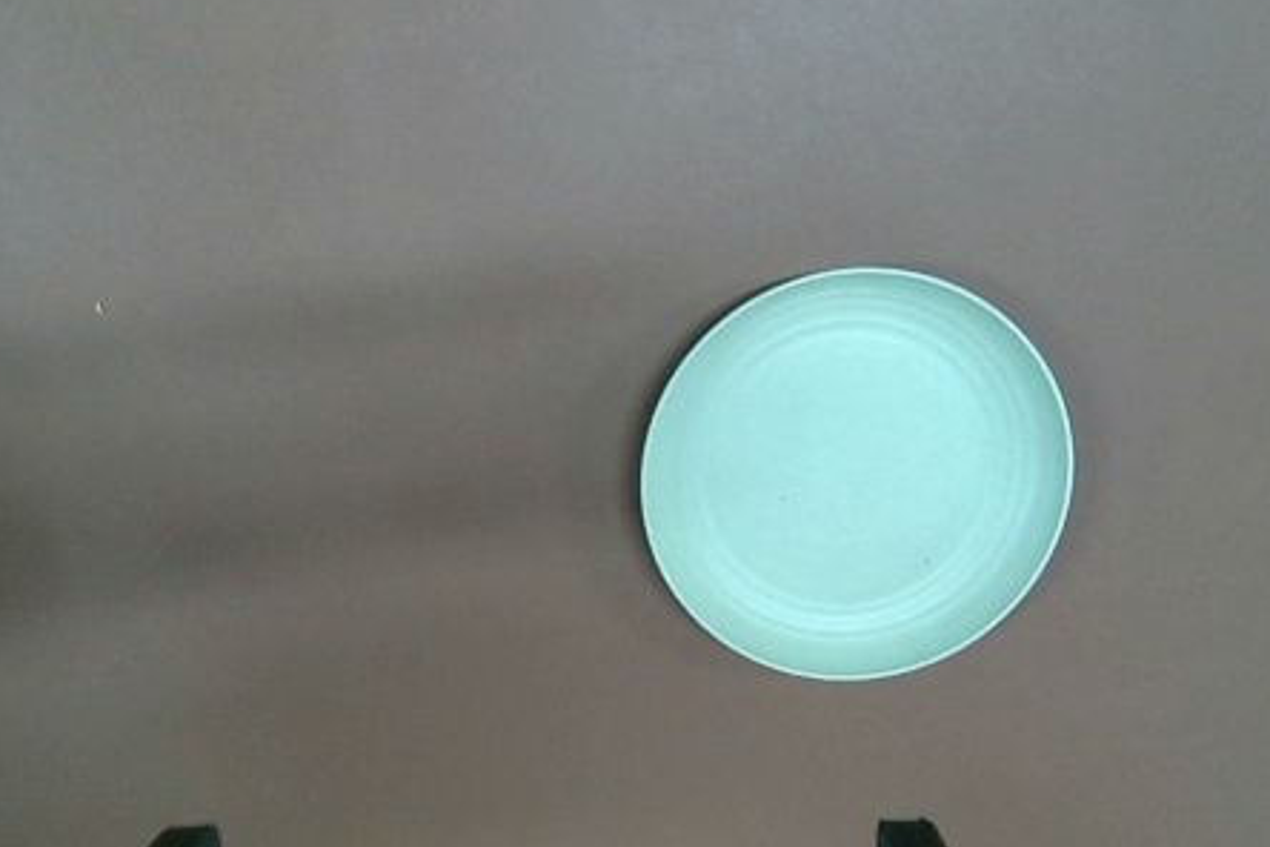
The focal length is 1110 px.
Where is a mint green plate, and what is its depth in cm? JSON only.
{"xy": [856, 450], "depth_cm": 58.6}
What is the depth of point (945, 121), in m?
0.546
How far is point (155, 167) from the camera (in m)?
0.557
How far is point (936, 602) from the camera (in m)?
0.602
